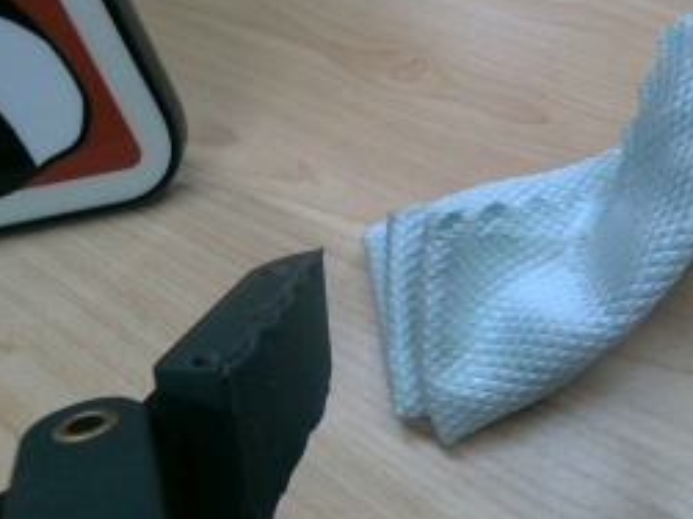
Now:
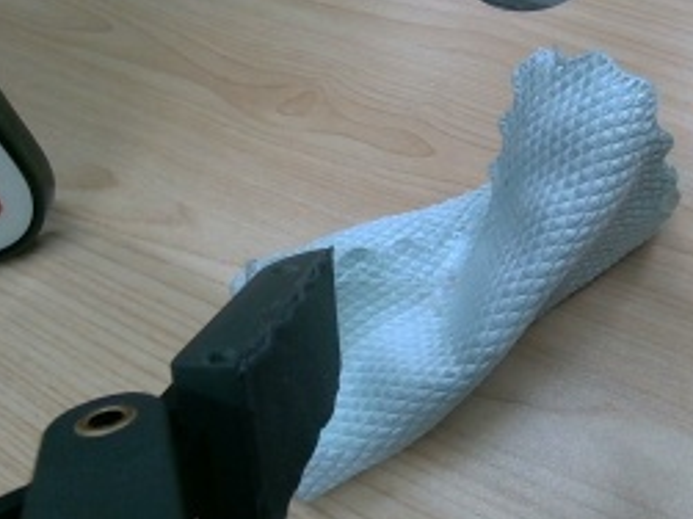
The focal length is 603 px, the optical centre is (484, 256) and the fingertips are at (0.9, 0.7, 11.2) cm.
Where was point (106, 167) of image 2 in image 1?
[226, 124]
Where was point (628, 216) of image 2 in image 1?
out of view
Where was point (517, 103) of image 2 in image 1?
[661, 67]
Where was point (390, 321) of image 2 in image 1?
[527, 275]
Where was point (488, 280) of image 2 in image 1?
[635, 236]
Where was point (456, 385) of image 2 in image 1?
[606, 335]
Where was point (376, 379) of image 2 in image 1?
[522, 328]
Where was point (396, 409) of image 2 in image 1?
[544, 357]
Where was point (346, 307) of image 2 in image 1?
[488, 259]
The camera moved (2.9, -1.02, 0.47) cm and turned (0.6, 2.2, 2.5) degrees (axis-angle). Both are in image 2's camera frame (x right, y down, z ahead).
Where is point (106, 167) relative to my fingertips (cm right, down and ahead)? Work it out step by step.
In image 1: (226, 124)
Lens distortion: small
Corrected for the turn = (226, 124) rotated by (-0.6, -2.2, -2.5) degrees = (193, 140)
Disparity in x = 193 - 106 = 87 px
Pixels from centre = 193 - 484 = -291 px
Depth = (focal length * move right - pixels from centre * move ahead) / disparity = (603 * 2.9 - (-291) * 0.47) / 87 = (1748.7 - (-136.77)) / 87 = 1885.47 / 87 = 21.7 cm
Right of the camera = (x - centre x) * depth / focal length = (106 - 484) * 21.7 / 603 = -13.6 cm
Down from the camera = (y - centre y) * depth / focal length = (167 - 256) * 21.7 / 603 = -3.2 cm
Offset = (right, down, depth) - fingertips = (-13.6, -3.2, 21.7) - (0.9, 0.7, 11.2) = (-14.5, -3.9, 10.5) cm
Between the fingers? no
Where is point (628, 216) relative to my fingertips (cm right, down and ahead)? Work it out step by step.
In image 1: out of view, so can't triangulate
Estimated depth ~ 15.2 cm
Right of the camera = (x - centre x) * depth / focal length = (628 - 484) * 15.2 / 603 = 3.6 cm
Down from the camera = (y - centre y) * depth / focal length = (216 - 256) * 15.2 / 603 = -1.0 cm
Offset = (right, down, depth) - fingertips = (3.6, -1.0, 15.2) - (0.9, 0.7, 11.2) = (2.7, -1.7, 4.0) cm
Between the fingers? no
